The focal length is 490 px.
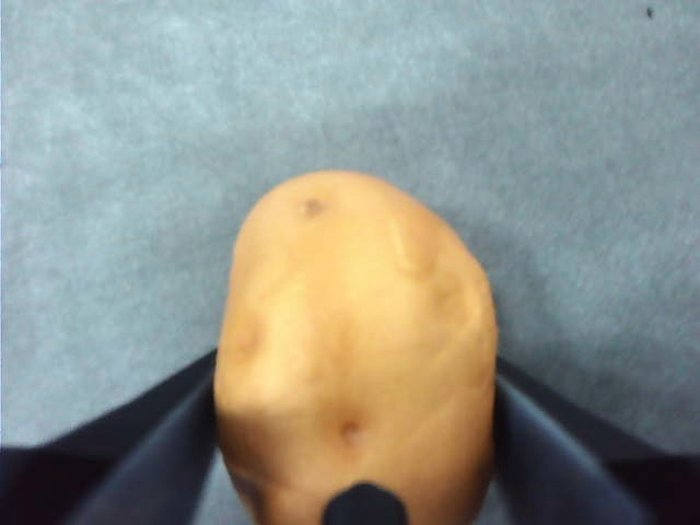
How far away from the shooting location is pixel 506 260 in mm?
144

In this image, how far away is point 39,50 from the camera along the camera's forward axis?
0.18m

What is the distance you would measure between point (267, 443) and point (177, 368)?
0.07 metres

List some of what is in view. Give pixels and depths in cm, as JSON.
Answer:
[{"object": "potato", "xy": [352, 317], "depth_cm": 8.4}, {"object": "grey table", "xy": [132, 164], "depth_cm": 16.1}]

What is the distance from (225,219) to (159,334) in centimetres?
3.9

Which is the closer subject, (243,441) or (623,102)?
(243,441)

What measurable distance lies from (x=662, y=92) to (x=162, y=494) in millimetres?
174

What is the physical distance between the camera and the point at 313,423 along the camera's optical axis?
7.9cm

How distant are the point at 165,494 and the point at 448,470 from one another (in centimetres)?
5.1

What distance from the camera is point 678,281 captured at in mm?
139

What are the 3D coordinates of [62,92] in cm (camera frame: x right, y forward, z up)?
(-10.2, 17.0, 5.8)

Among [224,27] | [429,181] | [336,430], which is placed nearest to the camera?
[336,430]

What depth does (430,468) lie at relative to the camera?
0.08 m

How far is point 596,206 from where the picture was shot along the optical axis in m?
0.15

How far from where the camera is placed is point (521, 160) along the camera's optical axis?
152 mm

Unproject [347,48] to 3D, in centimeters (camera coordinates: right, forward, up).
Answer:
(-0.4, 16.8, 7.2)

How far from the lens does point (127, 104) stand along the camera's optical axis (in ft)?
0.55

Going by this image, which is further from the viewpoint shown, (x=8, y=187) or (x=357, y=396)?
(x=8, y=187)
